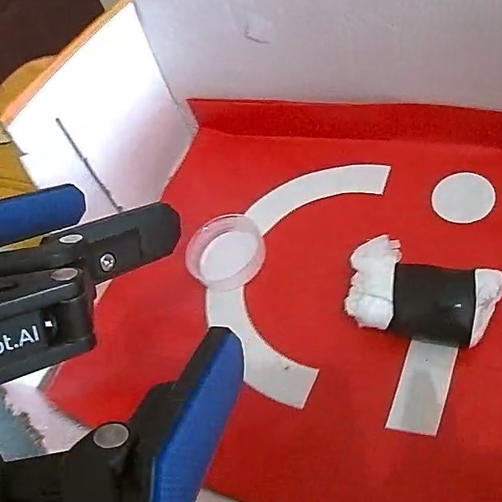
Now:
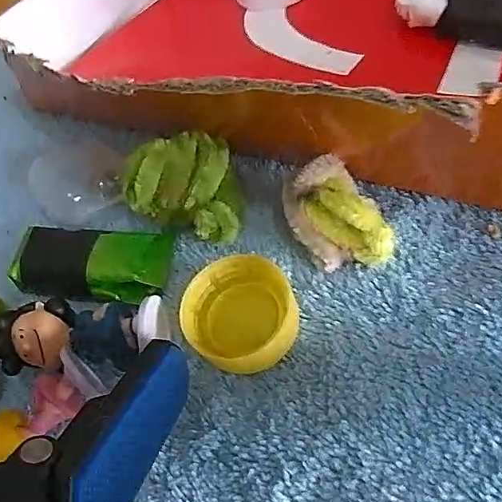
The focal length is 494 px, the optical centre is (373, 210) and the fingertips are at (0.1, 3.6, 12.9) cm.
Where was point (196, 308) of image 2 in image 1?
out of view
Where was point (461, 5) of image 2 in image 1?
[410, 304]
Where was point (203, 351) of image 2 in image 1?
out of view
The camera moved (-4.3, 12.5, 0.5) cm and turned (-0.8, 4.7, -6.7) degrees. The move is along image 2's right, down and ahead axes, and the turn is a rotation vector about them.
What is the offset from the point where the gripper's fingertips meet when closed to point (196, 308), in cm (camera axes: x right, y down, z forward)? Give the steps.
Match in image 1: out of view, so can't triangulate
Depth ≈ 12.3 cm
Right of the camera ≈ -4.7 cm
Down from the camera ≈ 2.6 cm
From the fingertips = (right, down, depth) − fingertips = (-4.7, 2.6, 12.3) − (0.1, 3.6, 12.9) = (-4.8, -1.0, -0.6) cm
Between the fingers? maybe
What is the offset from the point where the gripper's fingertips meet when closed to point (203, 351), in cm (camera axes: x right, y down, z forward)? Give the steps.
Match in image 1: out of view, so can't triangulate
Depth ≈ 11.3 cm
Right of the camera ≈ -4.2 cm
Down from the camera ≈ 3.5 cm
From the fingertips = (right, down, depth) − fingertips = (-4.2, 3.5, 11.3) − (0.1, 3.6, 12.9) = (-4.3, -0.1, -1.6) cm
Between the fingers? maybe
